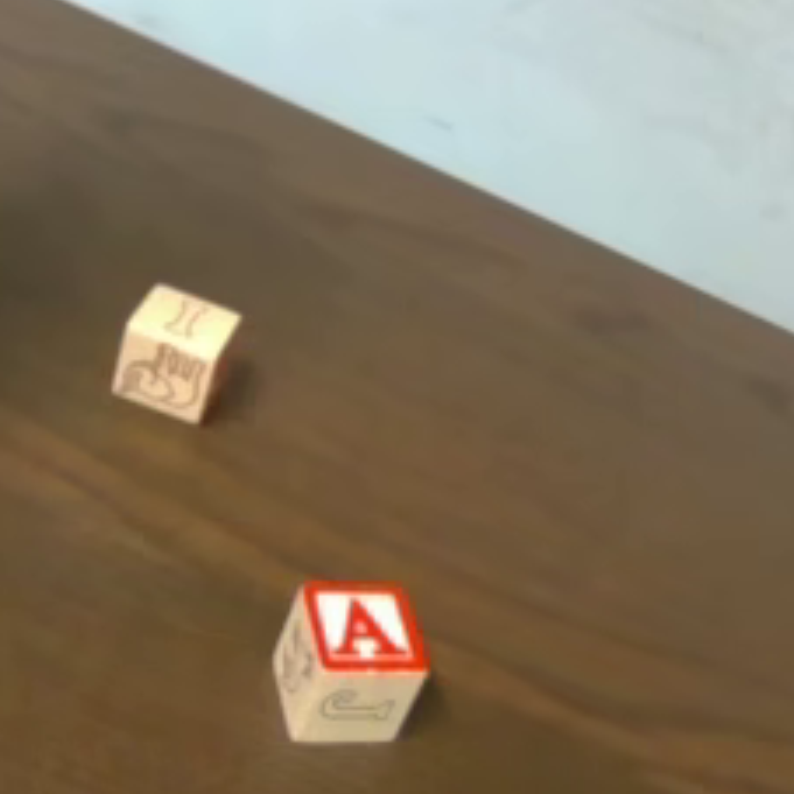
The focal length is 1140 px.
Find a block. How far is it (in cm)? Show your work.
Pixel: (351, 645)
Opposite edges: (351, 585), (351, 743)
Apparent size = 743 − 585 = 158 px
True size ≈ 4.1 cm
Distance = focal length × true size ÷ apparent size = 1140 × 4.1 ÷ 158 = 29.6 cm
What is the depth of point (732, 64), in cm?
56.9
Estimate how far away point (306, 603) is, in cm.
29.4
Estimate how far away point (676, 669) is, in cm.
37.3
